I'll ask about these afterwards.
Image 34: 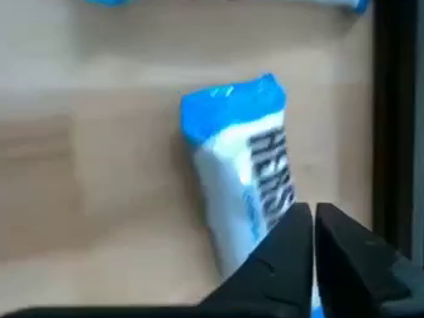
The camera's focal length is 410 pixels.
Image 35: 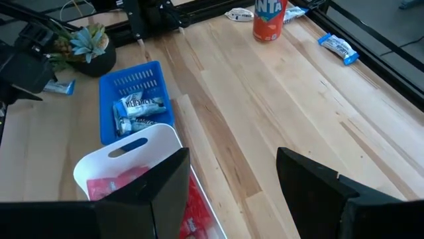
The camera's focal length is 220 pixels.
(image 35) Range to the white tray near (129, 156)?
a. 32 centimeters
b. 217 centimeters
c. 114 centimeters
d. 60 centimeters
a.
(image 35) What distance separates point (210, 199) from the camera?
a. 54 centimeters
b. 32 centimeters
b.
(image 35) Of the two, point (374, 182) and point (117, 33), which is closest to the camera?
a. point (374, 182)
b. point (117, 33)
a.
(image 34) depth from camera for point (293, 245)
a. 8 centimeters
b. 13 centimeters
a.
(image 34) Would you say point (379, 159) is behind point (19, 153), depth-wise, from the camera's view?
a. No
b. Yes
b.
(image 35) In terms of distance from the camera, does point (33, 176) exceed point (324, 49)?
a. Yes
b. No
b.
